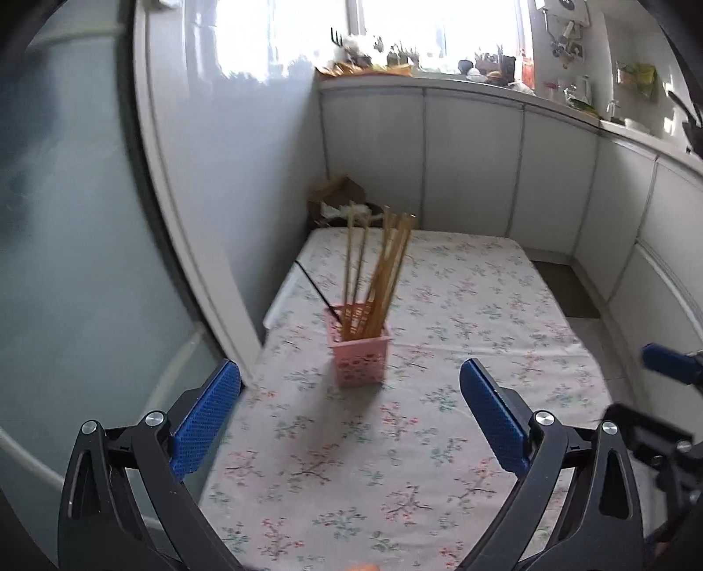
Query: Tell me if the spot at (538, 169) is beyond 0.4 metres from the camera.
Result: Yep.
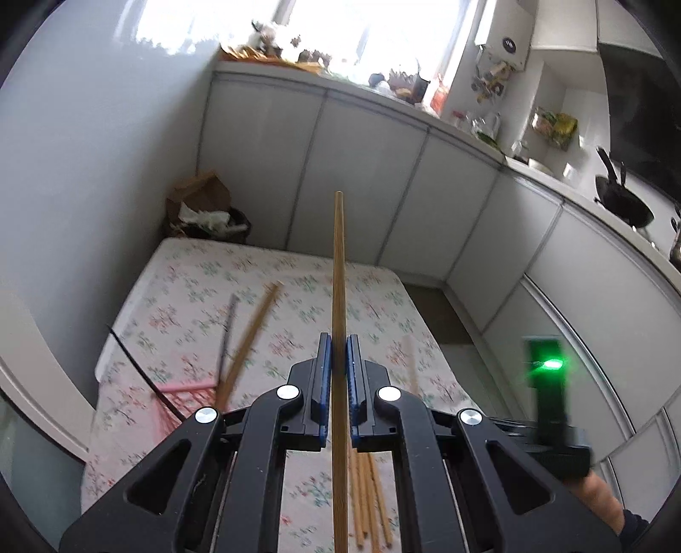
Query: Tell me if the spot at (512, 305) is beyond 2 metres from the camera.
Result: Nope.
